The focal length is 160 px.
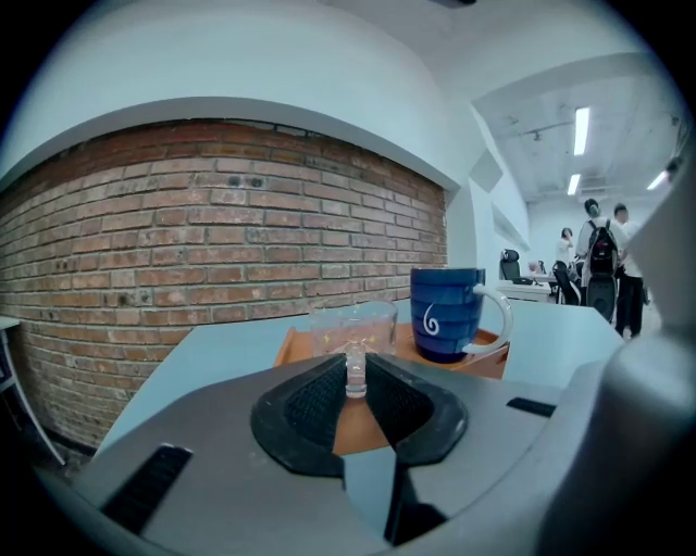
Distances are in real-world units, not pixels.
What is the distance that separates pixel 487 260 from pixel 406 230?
25.07 inches

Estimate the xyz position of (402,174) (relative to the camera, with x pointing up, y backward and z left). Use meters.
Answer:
(0.534, -0.751, -0.266)

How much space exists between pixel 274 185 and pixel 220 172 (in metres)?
0.183

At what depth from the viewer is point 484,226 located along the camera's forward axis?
0.865m

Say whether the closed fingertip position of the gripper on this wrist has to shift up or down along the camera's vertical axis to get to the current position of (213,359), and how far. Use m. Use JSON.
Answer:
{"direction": "down", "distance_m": 0.100}

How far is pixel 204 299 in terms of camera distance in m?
0.384

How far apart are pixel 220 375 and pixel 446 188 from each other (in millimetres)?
1273

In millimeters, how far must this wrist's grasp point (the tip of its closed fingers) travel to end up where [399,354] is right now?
70

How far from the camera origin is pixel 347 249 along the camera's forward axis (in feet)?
2.006

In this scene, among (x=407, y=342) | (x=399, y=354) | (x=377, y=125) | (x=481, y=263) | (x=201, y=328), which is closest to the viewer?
(x=399, y=354)

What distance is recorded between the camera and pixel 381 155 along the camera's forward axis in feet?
2.225

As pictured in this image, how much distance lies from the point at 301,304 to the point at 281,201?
13.74 inches

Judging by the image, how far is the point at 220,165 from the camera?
1.231 ft

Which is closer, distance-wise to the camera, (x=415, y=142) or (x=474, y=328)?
(x=474, y=328)

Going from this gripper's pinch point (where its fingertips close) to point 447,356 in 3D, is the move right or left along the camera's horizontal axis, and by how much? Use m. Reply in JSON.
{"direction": "right", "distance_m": 0.082}

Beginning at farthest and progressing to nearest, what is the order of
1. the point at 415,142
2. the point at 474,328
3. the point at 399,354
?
1. the point at 415,142
2. the point at 399,354
3. the point at 474,328

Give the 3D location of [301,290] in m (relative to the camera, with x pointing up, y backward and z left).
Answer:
(-0.045, -0.532, 0.165)

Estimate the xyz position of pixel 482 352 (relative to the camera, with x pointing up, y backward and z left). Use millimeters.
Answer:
(-66, -113, -114)

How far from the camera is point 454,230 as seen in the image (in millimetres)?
913

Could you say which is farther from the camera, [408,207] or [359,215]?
[408,207]

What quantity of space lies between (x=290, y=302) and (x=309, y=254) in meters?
0.170

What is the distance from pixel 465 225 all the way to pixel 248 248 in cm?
109.7

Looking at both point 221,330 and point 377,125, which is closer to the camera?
point 221,330

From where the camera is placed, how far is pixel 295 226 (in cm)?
51.3

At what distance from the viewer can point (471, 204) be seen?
2.630 ft

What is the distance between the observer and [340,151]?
577 mm

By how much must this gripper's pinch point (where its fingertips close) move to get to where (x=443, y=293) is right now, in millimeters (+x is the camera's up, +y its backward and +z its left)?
(39, -17, -69)
